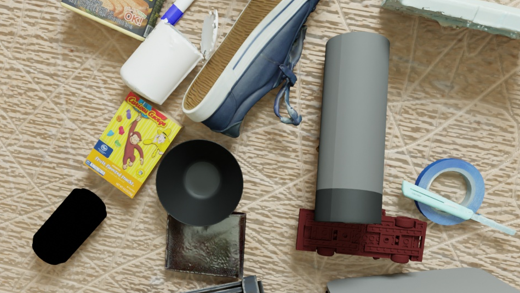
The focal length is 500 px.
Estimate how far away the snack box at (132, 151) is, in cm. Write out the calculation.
Edges: (156, 109), (107, 181)
Actual size: about 12.8 cm
Size in pixels = sqrt((156 - 107)^2 + (181 - 109)^2) = 87 px
Distance from the camera = focal length * actual size / size in pixels = 500 * 12.8 / 87 = 73.6 cm
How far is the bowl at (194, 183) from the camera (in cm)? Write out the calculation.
Edges: (155, 182), (243, 182)
Actual size: about 12.8 cm
Size in pixels = 243 - 155 = 88 px
Distance from the camera = focal length * actual size / size in pixels = 500 * 12.8 / 88 = 72.7 cm
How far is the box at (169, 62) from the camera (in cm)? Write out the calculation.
Edges: (134, 91), (216, 9)
Actual size: about 16.1 cm
Size in pixels = sqrt((216 - 134)^2 + (91 - 9)^2) = 116 px
Distance from the camera = focal length * actual size / size in pixels = 500 * 16.1 / 116 = 69.4 cm
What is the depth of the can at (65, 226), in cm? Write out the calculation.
Edges: (96, 194), (40, 259)
Actual size: about 12.8 cm
Size in pixels = sqrt((96 - 40)^2 + (259 - 194)^2) = 86 px
Distance from the camera = focal length * actual size / size in pixels = 500 * 12.8 / 86 = 74.4 cm
